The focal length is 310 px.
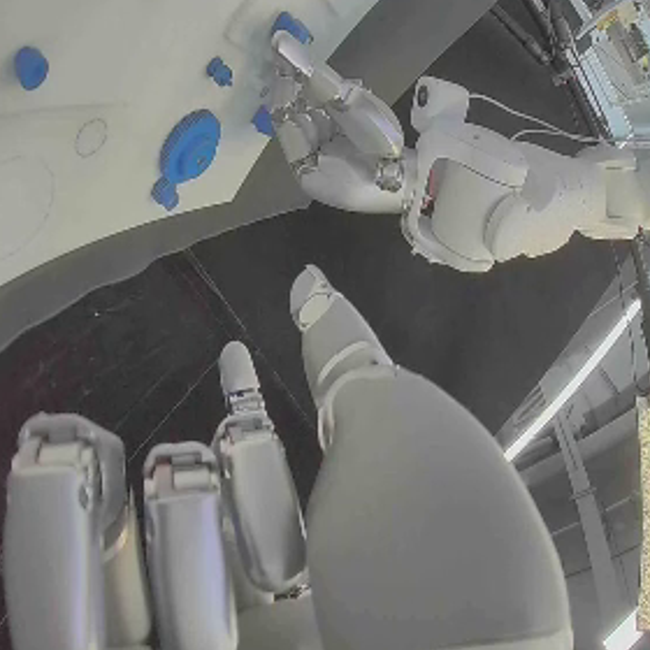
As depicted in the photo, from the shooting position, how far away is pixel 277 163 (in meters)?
0.479

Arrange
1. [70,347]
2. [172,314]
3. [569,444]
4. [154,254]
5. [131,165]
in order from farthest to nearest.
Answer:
[569,444] > [172,314] > [70,347] > [154,254] > [131,165]

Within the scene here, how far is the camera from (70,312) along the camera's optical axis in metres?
0.560

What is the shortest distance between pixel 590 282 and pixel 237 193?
155.6 cm

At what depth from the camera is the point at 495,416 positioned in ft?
3.919

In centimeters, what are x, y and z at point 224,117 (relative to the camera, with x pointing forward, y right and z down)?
(28.2, -9.6, -16.6)

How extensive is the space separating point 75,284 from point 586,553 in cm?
320.1

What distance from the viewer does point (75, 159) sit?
0.163m

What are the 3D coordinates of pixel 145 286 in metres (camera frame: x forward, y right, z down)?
(0.706, -0.439, -0.092)

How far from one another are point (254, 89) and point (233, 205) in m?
0.195

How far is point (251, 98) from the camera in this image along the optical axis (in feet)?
0.968

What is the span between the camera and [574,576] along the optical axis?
176.5cm

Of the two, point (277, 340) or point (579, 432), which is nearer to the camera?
point (277, 340)

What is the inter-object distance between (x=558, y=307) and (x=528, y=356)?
23.9 centimetres

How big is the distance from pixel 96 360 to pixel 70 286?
0.473 meters

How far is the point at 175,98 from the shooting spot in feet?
0.689

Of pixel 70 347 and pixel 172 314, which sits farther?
pixel 172 314

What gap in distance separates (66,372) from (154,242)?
0.457 m

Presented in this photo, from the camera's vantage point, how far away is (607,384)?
2555mm

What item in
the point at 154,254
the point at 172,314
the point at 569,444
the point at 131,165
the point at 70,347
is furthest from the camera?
the point at 569,444

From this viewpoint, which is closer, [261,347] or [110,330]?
[110,330]

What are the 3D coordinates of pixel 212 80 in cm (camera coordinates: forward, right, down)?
(22.9, -9.0, -16.6)

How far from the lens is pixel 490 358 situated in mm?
1155
